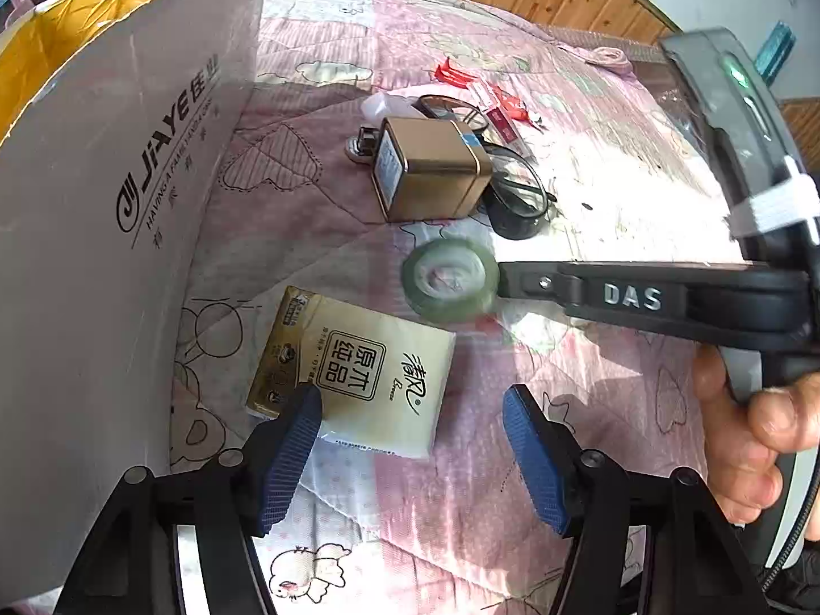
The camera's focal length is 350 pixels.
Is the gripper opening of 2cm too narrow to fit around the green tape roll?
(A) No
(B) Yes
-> (B) Yes
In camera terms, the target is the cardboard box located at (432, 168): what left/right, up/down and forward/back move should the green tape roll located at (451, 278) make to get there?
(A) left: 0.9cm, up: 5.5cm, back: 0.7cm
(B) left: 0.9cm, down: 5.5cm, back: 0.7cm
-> (A) left: 0.9cm, up: 5.5cm, back: 0.7cm
